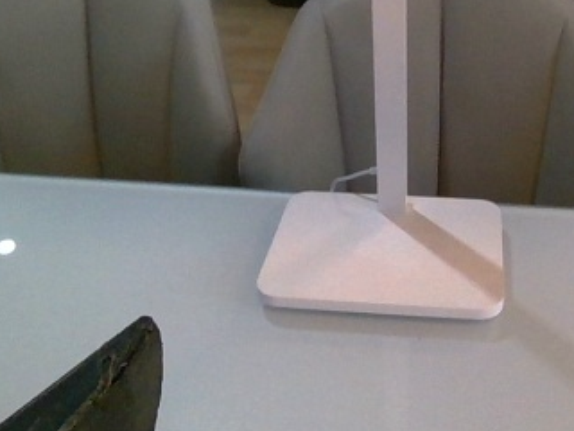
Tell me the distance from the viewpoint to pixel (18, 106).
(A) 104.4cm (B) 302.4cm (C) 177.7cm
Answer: (A) 104.4cm
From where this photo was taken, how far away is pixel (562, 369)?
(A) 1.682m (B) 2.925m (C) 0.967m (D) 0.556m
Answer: (D) 0.556m
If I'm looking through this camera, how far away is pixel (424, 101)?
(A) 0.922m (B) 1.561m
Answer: (A) 0.922m
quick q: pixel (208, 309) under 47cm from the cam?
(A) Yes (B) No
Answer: (B) No
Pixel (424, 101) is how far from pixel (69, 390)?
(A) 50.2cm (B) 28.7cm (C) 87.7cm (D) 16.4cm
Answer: (C) 87.7cm
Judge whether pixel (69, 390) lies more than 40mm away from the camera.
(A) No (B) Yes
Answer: (B) Yes
